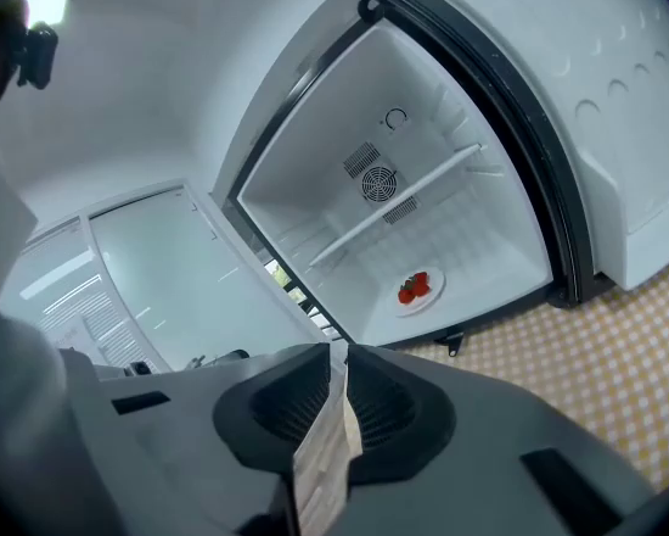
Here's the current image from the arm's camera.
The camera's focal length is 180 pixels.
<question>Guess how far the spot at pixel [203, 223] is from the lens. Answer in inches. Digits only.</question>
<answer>57.7</answer>
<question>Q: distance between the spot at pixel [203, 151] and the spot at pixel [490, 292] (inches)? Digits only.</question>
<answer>89.1</answer>
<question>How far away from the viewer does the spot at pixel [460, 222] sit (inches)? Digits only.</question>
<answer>14.5</answer>
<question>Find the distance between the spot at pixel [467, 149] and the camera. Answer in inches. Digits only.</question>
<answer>7.5</answer>
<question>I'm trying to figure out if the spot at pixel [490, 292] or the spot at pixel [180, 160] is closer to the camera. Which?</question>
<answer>spot at pixel [490, 292]</answer>
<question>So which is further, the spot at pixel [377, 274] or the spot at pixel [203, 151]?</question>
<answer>spot at pixel [203, 151]</answer>
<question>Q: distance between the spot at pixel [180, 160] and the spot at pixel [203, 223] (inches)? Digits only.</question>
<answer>33.2</answer>
